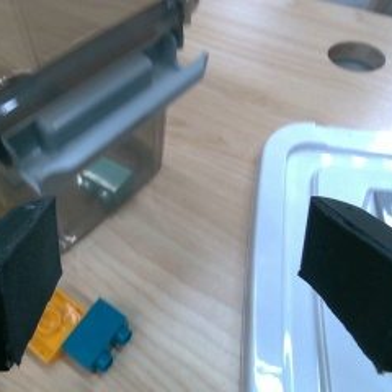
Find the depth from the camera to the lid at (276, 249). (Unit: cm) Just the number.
22
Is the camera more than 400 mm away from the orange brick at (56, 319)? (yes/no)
no
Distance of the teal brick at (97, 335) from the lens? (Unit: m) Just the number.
0.18
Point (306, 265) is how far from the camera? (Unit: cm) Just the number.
10
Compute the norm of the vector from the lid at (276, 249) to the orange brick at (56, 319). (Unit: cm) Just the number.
13
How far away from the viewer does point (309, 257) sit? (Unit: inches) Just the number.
4
